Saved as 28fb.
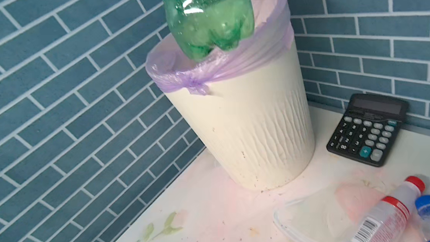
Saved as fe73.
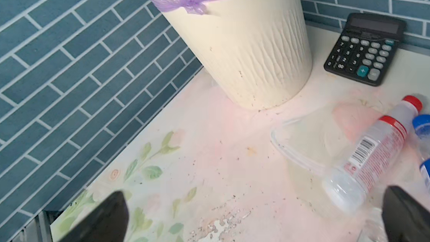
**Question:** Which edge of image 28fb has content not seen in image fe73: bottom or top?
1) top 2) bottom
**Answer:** 1)

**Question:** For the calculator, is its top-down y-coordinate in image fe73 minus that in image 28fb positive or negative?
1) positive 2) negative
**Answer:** 2)

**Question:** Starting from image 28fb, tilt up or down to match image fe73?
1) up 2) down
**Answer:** 2)

